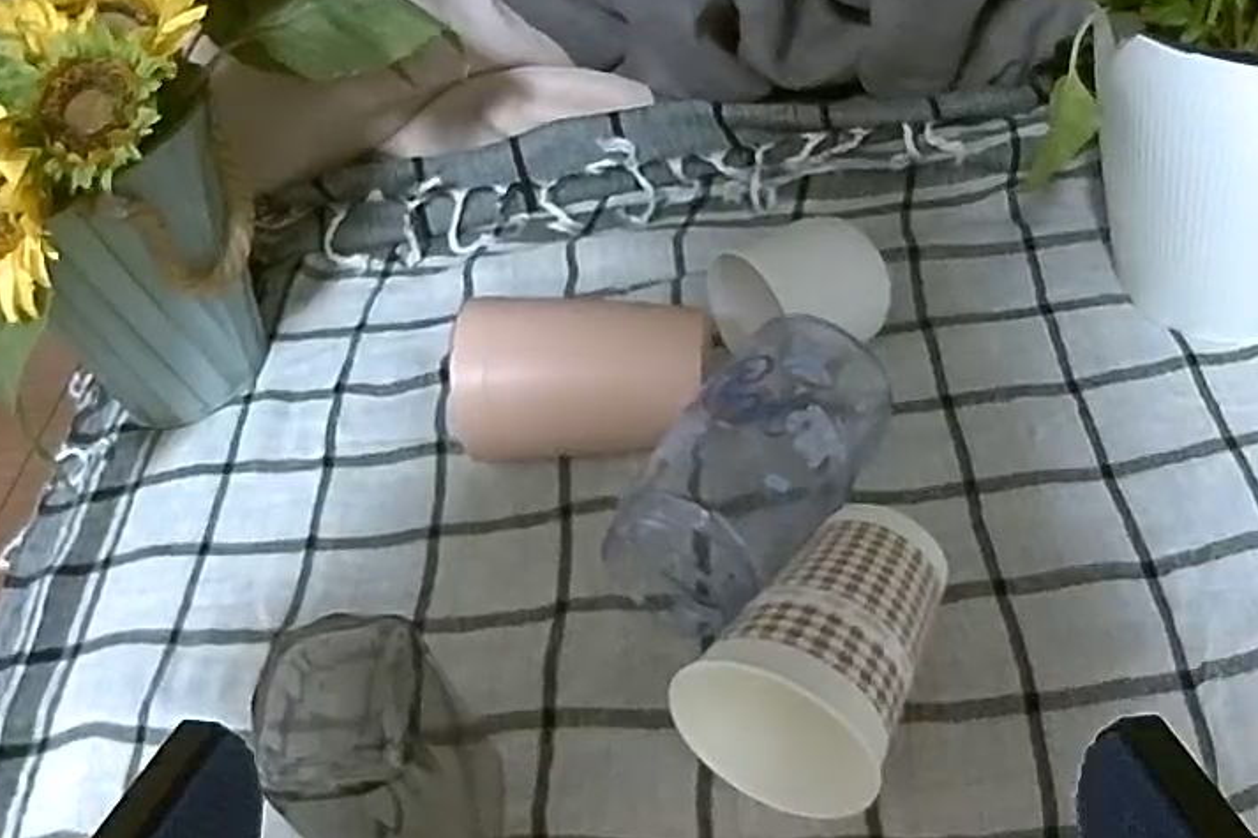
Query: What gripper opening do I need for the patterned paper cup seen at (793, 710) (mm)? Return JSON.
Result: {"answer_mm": 59}
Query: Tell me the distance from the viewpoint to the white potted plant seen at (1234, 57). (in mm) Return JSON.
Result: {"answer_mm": 363}
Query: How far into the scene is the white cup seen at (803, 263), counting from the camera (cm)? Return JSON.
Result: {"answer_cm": 46.3}
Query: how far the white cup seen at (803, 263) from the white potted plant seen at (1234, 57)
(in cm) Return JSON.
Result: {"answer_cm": 20.3}
